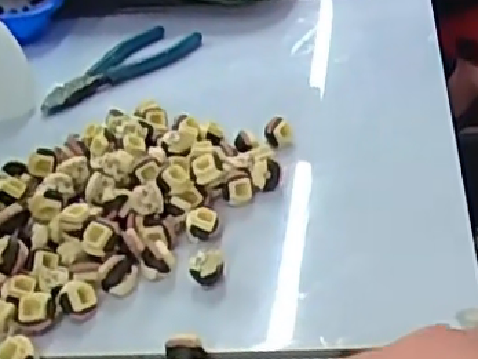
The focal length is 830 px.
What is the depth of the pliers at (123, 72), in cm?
58.3
